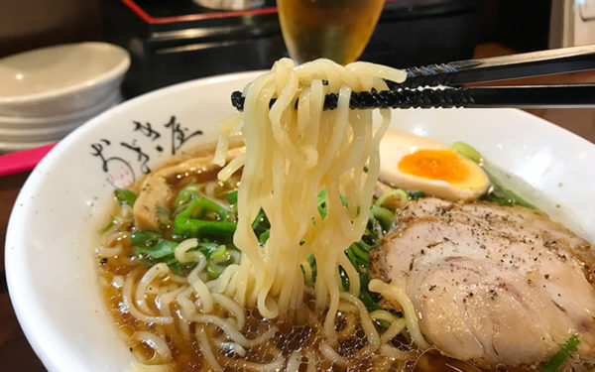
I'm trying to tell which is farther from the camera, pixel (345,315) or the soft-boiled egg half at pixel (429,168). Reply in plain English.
That would be the soft-boiled egg half at pixel (429,168).
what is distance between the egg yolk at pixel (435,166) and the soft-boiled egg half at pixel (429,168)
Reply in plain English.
Approximately 3 mm.
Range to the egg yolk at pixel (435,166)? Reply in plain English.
286 mm from the camera.
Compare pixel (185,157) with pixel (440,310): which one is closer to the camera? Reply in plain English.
Pixel (440,310).
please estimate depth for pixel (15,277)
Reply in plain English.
The camera is 196 mm from pixel (15,277).
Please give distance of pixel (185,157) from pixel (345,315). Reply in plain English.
My estimate is 117 mm.
